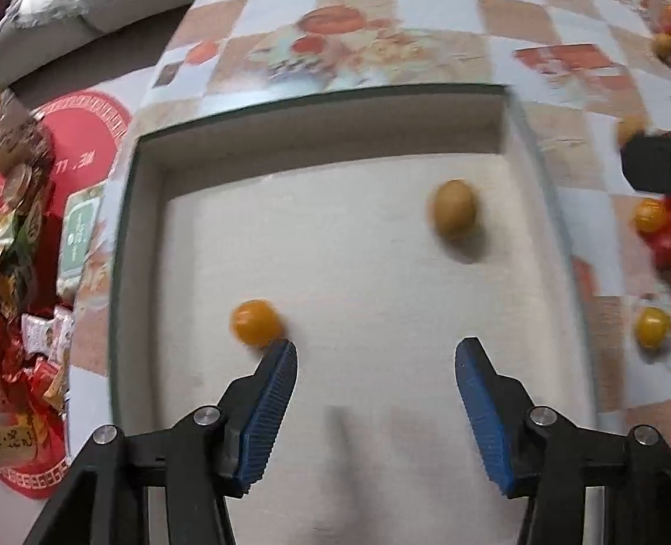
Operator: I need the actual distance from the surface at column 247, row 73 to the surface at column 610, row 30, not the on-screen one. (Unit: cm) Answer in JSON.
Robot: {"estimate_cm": 31.7}
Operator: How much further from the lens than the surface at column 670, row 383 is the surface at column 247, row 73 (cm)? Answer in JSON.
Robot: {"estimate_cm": 8.6}
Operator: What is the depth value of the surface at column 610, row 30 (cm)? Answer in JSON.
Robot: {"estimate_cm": 20.0}
